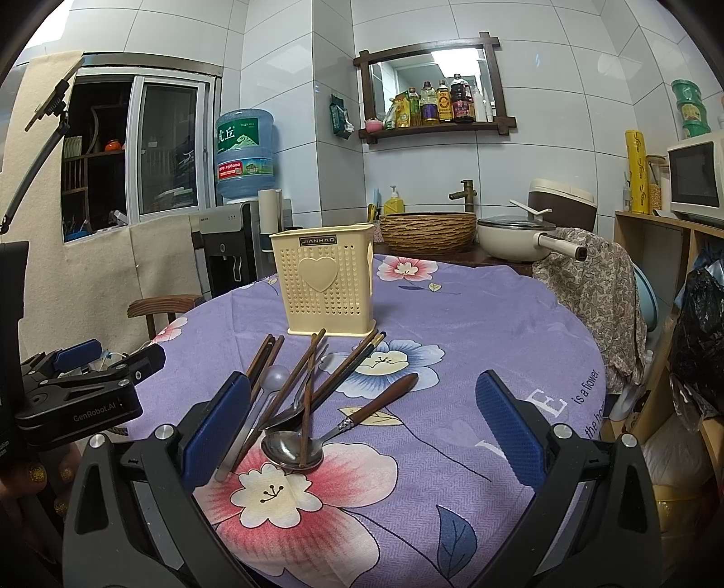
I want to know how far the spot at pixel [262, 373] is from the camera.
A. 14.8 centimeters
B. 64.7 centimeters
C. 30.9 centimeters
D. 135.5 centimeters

C. 30.9 centimeters

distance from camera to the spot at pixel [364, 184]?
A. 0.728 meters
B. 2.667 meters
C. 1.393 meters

C. 1.393 meters

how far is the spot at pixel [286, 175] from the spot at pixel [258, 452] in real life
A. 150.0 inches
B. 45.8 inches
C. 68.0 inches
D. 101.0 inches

B. 45.8 inches

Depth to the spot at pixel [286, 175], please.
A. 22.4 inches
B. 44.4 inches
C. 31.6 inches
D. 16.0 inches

B. 44.4 inches

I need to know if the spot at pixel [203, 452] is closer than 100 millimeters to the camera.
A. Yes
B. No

A. Yes

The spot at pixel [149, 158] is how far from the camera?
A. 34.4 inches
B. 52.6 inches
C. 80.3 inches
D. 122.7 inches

A. 34.4 inches

